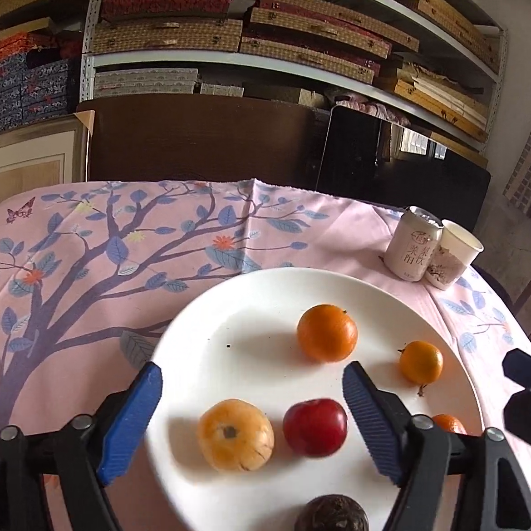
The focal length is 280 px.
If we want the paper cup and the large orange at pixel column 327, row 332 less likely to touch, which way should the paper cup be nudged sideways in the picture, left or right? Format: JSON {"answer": "right"}
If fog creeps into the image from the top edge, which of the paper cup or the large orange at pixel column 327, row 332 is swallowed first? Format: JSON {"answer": "the paper cup"}
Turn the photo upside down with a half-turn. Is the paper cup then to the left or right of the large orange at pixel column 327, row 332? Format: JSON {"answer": "left"}
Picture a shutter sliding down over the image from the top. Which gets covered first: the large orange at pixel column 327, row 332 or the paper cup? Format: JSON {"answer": "the paper cup"}
